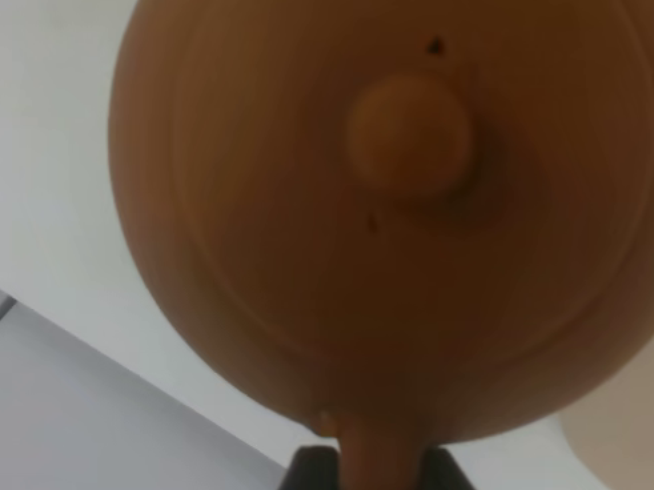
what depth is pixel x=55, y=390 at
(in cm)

32.4 cm.

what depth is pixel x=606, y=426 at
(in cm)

24.0 cm.

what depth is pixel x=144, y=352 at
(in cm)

32.2 cm.

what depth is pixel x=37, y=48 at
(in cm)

23.5 cm.

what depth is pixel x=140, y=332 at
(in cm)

31.4 cm.

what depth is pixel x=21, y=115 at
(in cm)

25.4 cm.

